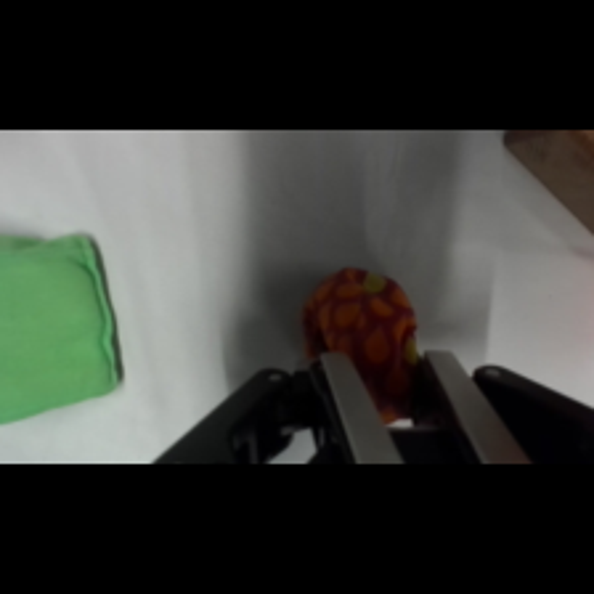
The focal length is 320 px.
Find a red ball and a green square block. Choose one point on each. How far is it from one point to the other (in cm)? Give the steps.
Red ball: pixel (361, 324), depth ≈ 12.2 cm
Green square block: pixel (51, 327), depth ≈ 14.9 cm
Offset in the image plane ≈ 13.9 cm
Depth offset = 14.9 - 12.2 = 2.7 cm
Total distance = √(offset in the image plane² + depth offset²) = √(13.9² + 2.7²) = 14.2 cm
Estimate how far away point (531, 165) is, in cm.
15.0
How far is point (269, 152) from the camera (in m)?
0.152
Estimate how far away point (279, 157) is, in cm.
15.2
